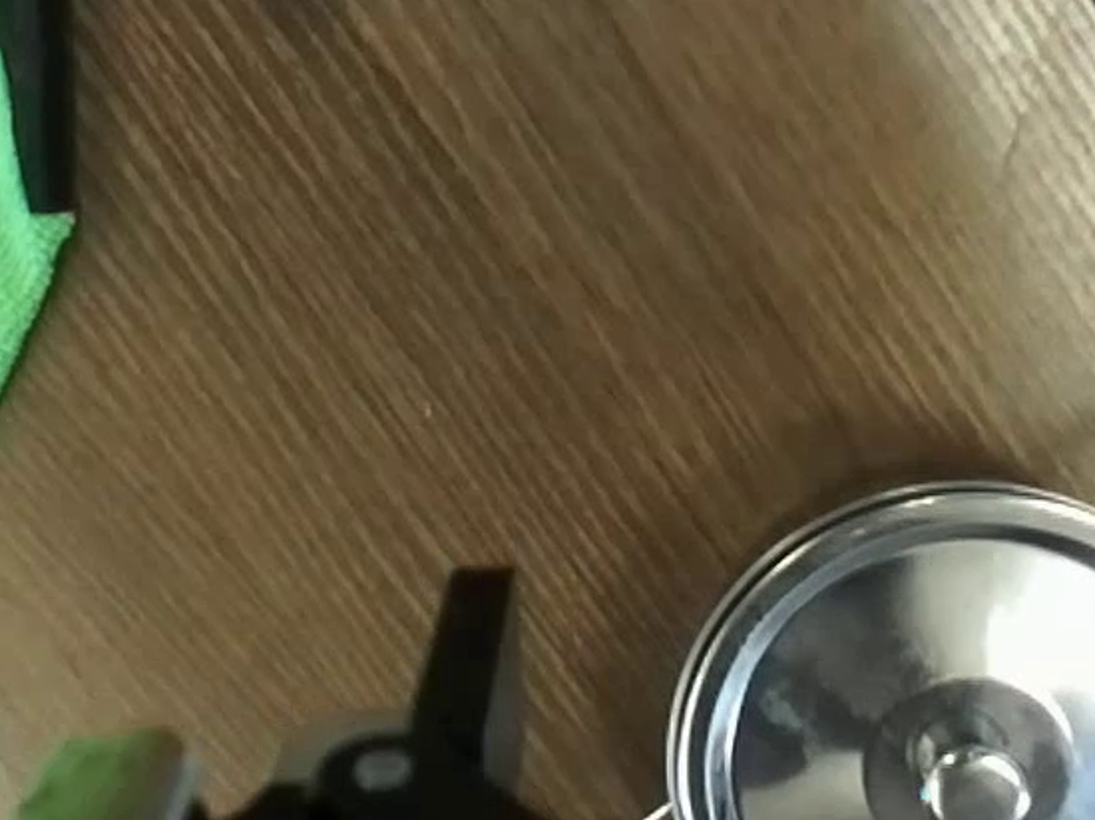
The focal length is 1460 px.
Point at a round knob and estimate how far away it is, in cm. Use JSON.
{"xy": [970, 785], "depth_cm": 25.6}
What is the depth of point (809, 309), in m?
0.267
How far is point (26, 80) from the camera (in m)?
0.249
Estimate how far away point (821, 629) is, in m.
0.258
